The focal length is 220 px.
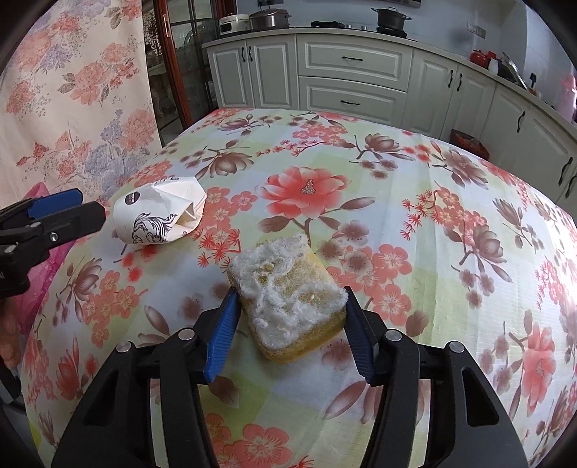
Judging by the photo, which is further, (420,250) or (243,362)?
(420,250)

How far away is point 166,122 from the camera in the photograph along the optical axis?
1.527m

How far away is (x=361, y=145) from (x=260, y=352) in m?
0.244

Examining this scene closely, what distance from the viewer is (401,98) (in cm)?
107.0

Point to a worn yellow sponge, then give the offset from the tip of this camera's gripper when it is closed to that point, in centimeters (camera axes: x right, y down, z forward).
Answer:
(288,295), offset (-0.2, -0.9, -2.4)

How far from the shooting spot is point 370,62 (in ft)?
3.174

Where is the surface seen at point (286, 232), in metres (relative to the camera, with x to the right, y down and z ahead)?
(-0.003, -0.004, 0.170)

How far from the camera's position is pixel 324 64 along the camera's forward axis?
109.5 cm

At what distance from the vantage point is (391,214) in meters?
0.175

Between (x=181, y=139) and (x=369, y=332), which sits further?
(x=181, y=139)

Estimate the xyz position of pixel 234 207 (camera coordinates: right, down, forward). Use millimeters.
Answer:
(-49, -27, 191)

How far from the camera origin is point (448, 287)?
13.0 cm

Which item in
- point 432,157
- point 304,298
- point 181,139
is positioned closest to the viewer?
point 304,298

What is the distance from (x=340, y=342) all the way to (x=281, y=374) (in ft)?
0.126

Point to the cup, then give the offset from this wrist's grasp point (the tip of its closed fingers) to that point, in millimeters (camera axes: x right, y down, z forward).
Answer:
(158,212), offset (-94, -55, 8)

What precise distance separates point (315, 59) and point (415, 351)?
157.2 cm

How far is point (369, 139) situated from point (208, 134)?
232 millimetres

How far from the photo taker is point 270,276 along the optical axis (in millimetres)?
111

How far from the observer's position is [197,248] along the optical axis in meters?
0.168
